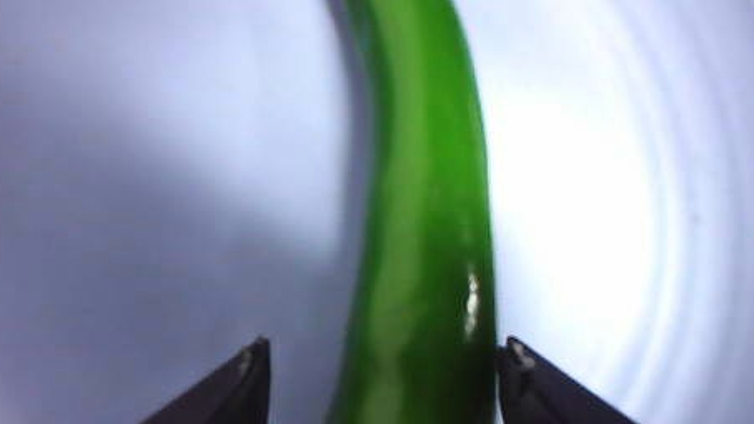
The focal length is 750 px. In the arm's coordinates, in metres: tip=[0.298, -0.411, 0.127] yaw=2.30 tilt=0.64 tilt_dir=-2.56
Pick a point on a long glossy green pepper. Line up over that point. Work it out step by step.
Long glossy green pepper: pixel (418, 276)
Spot straight below the gripper: (374, 374)
Error right in the picture ~ 0.010 m
Error up in the picture ~ 0.020 m
Picture right, in the arm's axes = (cos(yaw), sin(yaw)) = (cos(2.30), sin(2.30)) = (-0.666, 0.746)
Picture up, in the arm's axes = (-sin(yaw), cos(yaw)) = (-0.746, -0.666)
Move = error right * picture right + error up * picture up = 0.010 * (-0.666, 0.746) + 0.020 * (-0.746, -0.666) = (-0.022, -0.006) m
New position = tip + move = (0.298, -0.411) + (-0.022, -0.006) = (0.276, -0.417) m
Distance to move = sqrt((-0.022)**2 + (-0.006)**2) = 0.023 m
Lined up before moving (within 0.02 m)? 0.023 >= 0.02, so no
